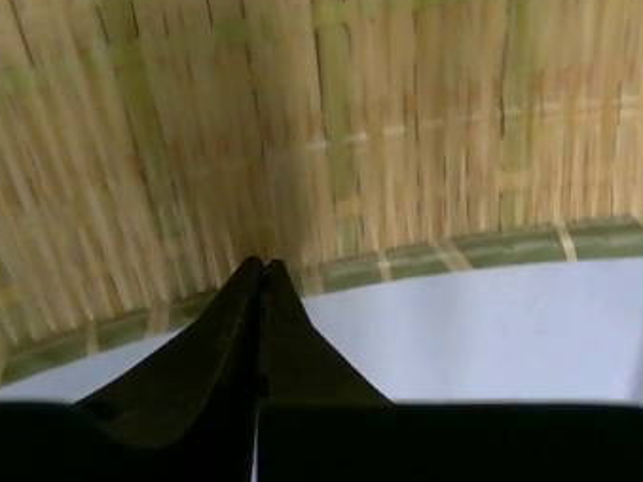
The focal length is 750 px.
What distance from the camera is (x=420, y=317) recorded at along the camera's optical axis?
18.4 centimetres

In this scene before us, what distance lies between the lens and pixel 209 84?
12.8cm

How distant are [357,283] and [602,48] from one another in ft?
0.23

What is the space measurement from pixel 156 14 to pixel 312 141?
0.04 m

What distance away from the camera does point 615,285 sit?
197mm

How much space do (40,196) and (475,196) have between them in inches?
3.53

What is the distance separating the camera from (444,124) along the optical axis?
0.489 feet

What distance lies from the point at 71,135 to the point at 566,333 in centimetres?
14.0

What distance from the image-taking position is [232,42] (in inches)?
4.89

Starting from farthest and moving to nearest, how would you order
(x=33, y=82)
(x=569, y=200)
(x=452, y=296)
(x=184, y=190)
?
(x=452, y=296) → (x=569, y=200) → (x=184, y=190) → (x=33, y=82)

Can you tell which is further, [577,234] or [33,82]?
[577,234]

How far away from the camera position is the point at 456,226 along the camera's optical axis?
6.56 inches

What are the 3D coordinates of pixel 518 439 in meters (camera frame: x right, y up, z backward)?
(0.009, -0.009, -0.034)

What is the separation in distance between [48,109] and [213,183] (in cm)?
3.4

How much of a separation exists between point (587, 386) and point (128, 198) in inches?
5.93

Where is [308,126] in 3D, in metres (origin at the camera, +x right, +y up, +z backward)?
(-0.003, 0.022, -0.140)

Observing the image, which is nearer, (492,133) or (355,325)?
(492,133)

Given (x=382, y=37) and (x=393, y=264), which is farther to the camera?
(x=393, y=264)

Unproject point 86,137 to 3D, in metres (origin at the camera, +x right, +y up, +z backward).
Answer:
(-0.041, 0.018, -0.128)

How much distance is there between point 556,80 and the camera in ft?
0.48

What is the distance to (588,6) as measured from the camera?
0.455ft

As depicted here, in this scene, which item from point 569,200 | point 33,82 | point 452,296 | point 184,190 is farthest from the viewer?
point 452,296

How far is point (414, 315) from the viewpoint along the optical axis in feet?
0.60
